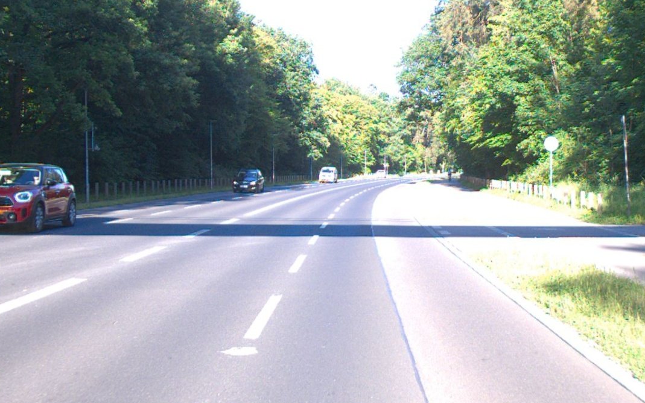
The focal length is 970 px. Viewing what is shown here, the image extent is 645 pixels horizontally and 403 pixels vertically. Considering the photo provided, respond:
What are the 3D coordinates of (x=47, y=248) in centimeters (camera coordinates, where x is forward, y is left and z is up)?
(1921, 532, -86)

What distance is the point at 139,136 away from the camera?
6569cm

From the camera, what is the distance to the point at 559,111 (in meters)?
57.5

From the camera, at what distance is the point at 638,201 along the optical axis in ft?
106

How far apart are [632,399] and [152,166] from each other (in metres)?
62.6

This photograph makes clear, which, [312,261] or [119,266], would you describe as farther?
[312,261]

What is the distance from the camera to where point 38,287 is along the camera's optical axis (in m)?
13.2

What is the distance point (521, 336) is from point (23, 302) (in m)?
5.82

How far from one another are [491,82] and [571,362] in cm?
5720

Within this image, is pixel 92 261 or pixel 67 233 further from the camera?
pixel 67 233

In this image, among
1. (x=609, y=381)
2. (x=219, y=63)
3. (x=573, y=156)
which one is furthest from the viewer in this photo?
(x=219, y=63)

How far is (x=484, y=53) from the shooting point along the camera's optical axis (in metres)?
63.4

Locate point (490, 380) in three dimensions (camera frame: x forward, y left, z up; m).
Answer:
(7.39, -1.27, -1.29)

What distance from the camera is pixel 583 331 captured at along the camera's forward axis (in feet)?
32.1

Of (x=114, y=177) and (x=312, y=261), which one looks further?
(x=114, y=177)

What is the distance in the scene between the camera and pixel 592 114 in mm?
56084

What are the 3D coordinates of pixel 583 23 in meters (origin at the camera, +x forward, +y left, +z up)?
(64.81, -17.69, 11.45)

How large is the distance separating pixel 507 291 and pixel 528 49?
4615cm

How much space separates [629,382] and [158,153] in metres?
70.8

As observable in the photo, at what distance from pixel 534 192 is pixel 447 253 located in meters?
30.3

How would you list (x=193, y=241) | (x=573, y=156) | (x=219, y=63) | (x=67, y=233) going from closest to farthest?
(x=193, y=241) < (x=67, y=233) < (x=573, y=156) < (x=219, y=63)

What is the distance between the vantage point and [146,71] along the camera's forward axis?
164ft

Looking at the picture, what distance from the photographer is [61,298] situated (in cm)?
1193
